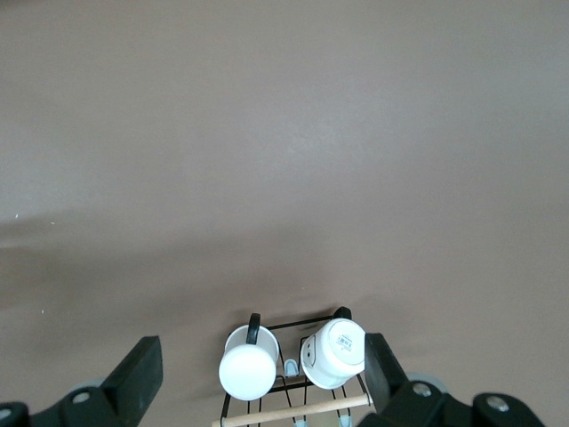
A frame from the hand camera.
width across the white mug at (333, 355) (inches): 3.2
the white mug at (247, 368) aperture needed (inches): 3.2
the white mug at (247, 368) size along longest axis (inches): 5.0
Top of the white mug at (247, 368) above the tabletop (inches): 5.8
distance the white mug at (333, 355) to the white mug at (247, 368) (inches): 5.2
